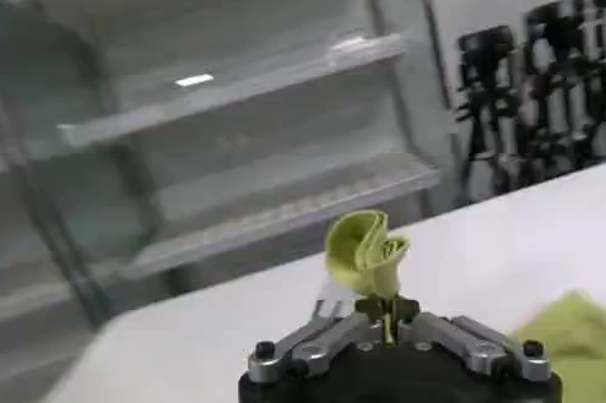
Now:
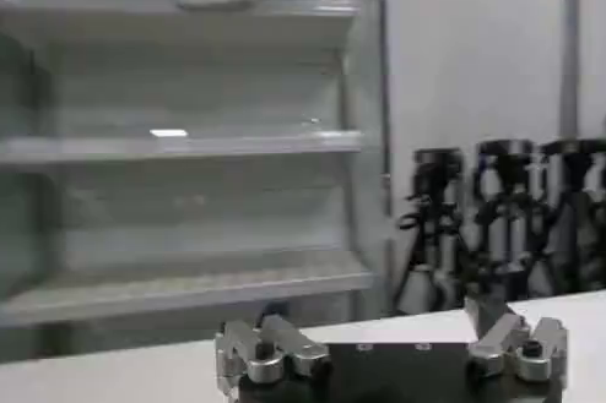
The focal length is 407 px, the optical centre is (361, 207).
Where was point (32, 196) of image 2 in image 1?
[120, 166]
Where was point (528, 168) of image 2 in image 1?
[581, 27]
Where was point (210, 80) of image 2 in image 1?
[238, 15]
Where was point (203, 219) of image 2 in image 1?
[268, 154]
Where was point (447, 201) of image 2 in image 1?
[500, 83]
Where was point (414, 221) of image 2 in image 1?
[467, 112]
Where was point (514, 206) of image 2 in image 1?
[571, 73]
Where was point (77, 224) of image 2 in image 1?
[167, 182]
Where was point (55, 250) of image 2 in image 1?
[153, 208]
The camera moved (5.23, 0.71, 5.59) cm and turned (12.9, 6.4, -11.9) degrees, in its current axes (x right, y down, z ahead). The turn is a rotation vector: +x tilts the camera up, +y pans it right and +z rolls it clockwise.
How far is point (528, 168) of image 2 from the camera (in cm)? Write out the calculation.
Match in image 1: (581, 27)
Lens distortion: small
With the camera's turn undone = (581, 27) rotated by (-12.9, -6.4, 11.9) degrees = (535, 172)
Disparity in x = 535 − 528 = 7 px, too small to triangulate
Depth by eye ≈ 143.3 cm
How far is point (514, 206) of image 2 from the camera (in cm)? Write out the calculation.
Match in image 1: (571, 73)
Lens distortion: small
With the camera's turn undone = (571, 73) rotated by (-12.9, -6.4, 11.9) degrees = (522, 210)
Disparity in x = 522 − 514 = 8 px, too small to triangulate
Depth by eye ≈ 133.5 cm
